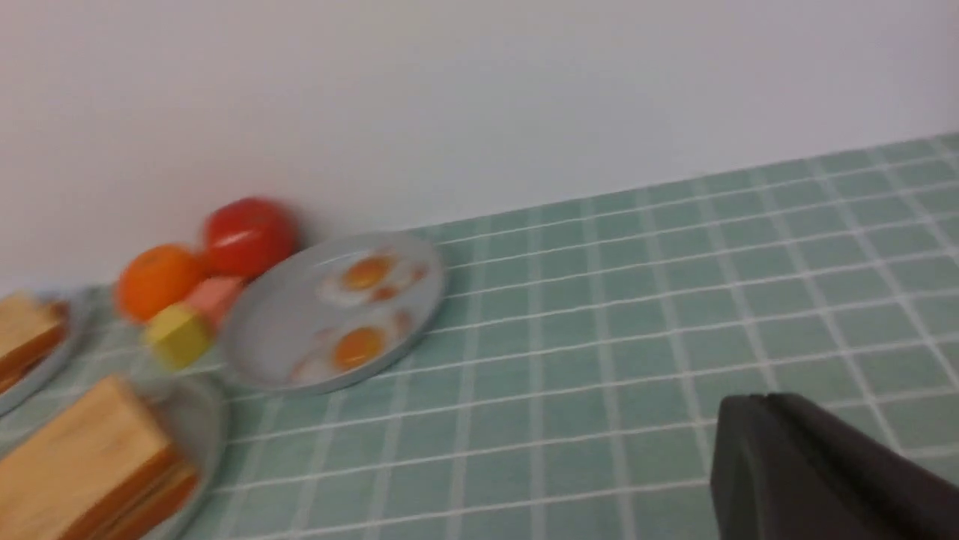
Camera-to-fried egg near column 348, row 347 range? 20.4 in.
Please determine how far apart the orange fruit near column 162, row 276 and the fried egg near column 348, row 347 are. 7.2 in.
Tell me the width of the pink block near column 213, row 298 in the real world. 1.7 in.
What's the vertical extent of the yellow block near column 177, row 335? 1.6 in.
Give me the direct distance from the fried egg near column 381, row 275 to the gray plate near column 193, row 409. 7.1 in.
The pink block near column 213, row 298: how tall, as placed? 1.5 in.
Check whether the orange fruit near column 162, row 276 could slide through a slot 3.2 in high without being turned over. Yes.
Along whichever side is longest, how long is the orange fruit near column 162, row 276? 3.0 in.
